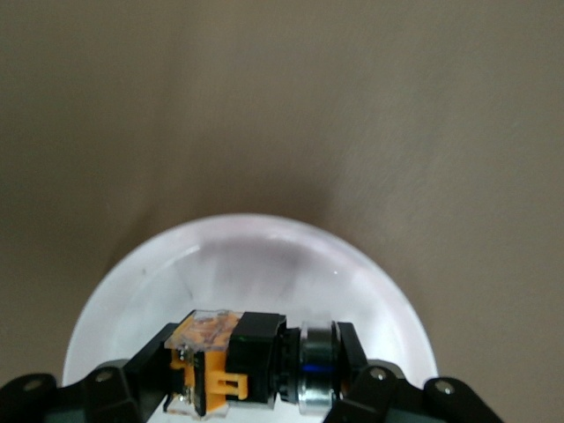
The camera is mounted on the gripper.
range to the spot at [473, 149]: 17.4 cm.
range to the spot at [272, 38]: 17.9 cm.
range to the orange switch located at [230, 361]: 12.1 cm.
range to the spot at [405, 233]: 17.8 cm.
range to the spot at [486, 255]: 17.6 cm.
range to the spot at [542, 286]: 17.4 cm.
